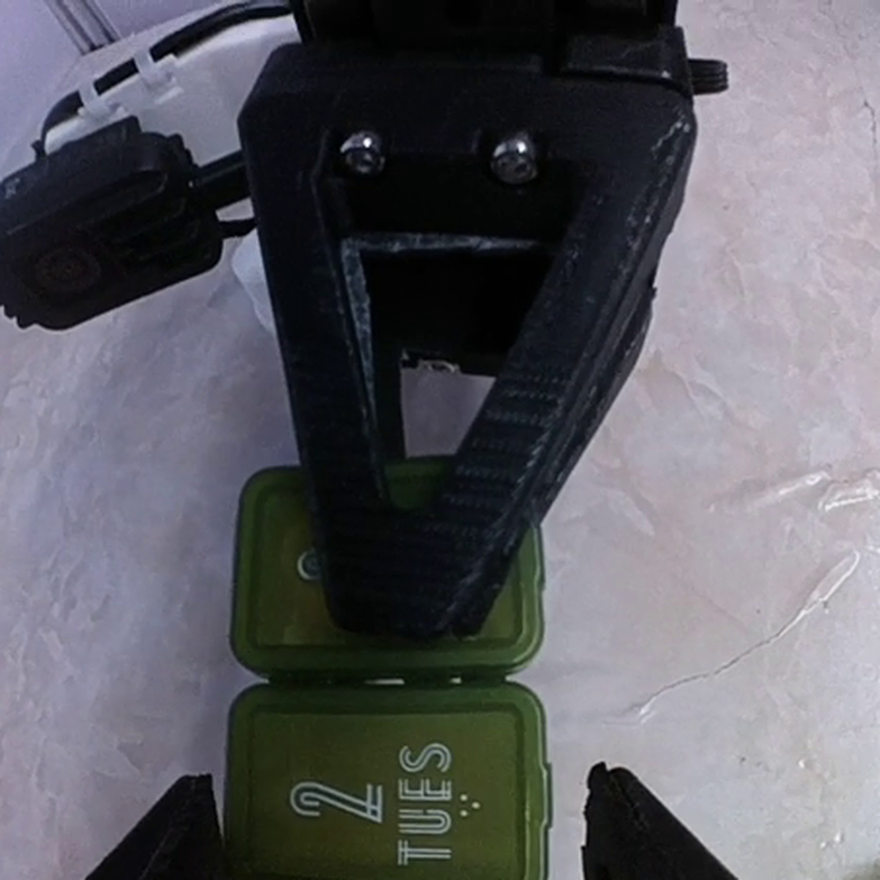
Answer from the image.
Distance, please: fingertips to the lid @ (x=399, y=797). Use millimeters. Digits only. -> 23
